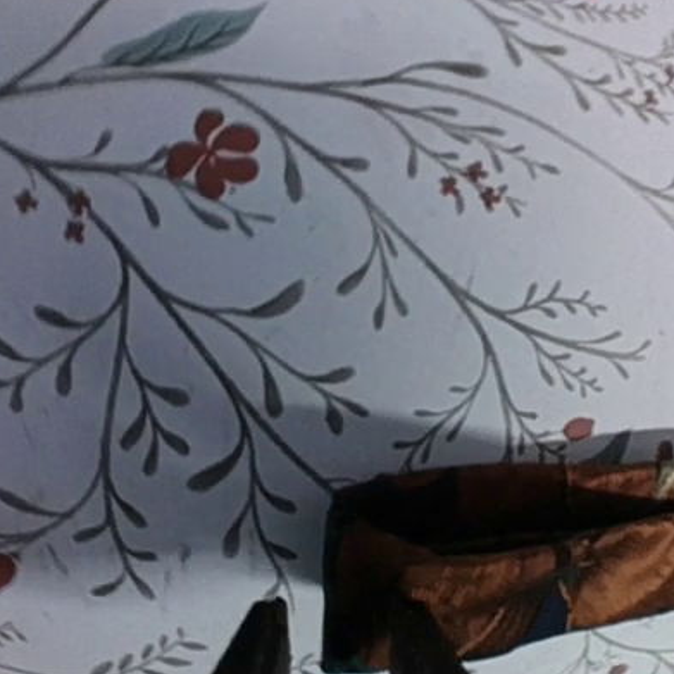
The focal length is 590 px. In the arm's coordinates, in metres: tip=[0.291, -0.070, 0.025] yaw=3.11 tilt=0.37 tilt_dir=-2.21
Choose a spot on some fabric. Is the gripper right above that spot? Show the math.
Fabric: pixel (521, 554)
Going straight down, the gripper lands at: (339, 623)
Error right in the picture ≈ 0.036 m
Error up in the picture ≈ 0.007 m
Picture right, in the arm's axes = (cos(yaw), sin(yaw)) = (cos(3.11), sin(3.11)) = (-1.000, 0.032)
Picture up, in the arm's axes = (-sin(yaw), cos(yaw)) = (-0.032, -1.000)
Move = error right * picture right + error up * picture up = 0.036 * (-1.000, 0.032) + 0.007 * (-0.032, -1.000) = (-0.036, -0.006) m
Goal = tip + move = (0.291, -0.070) + (-0.036, -0.006) = (0.255, -0.076) m
Length of the move = sqrt((-0.036)^2 + (-0.006)^2) = 0.036 m
Lined up (within 0.02 m)? 0.036 >= 0.02, so no
